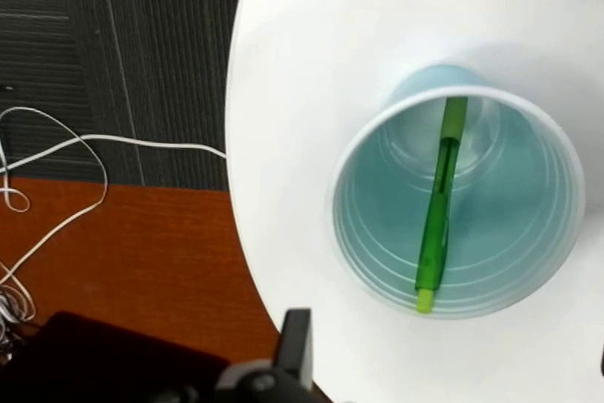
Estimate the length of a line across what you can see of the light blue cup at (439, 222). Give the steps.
Physical size ≈ 9.4 cm
Edge pixels: (378, 295), (538, 108)
Apparent size = √((538 − 378)² + (295 − 108)²) = 246 px
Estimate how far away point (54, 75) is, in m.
0.995
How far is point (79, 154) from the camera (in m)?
1.070
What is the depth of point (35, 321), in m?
1.309
